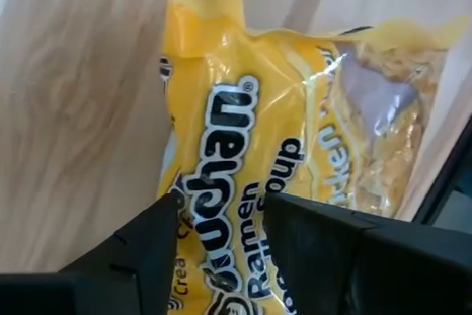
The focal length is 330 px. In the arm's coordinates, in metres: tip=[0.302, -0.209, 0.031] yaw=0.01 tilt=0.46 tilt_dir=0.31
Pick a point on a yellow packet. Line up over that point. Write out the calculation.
Yellow packet: at (269, 159)
Going straight down, the gripper lands at: (220, 209)
Offset right in the image ≈ 0.008 m
Offset up in the image ≈ 0.019 m
Image right, in the arm's axes = (cos(yaw), sin(yaw)) = (cos(0.01), sin(0.01)) = (1.000, 0.010)
Image up, in the arm's axes = (-sin(yaw), cos(yaw)) = (-0.010, 1.000)
Move = offset right × image right + offset up × image up = 0.008 × (1.000, 0.010) + 0.019 × (-0.010, 1.000) = (0.008, 0.019) m
New position = tip + move = (0.302, -0.209) + (0.008, 0.019) = (0.310, -0.190) m
Distance to move = √(0.008² + 0.019²) = 0.021 m
Lined up before moving (within 0.02 m)? 0.021 ≥ 0.02, so no
